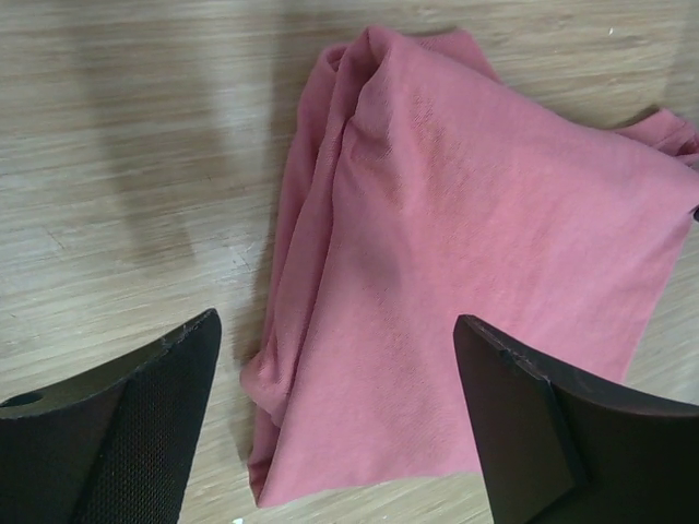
[request] Report fingertip-to-pink cloth at (x=442, y=199) range. In cm, please. Reply in plain English.
[reply] Measured at the fingertips, my distance to the pink cloth at (x=442, y=199) is 6.0 cm.
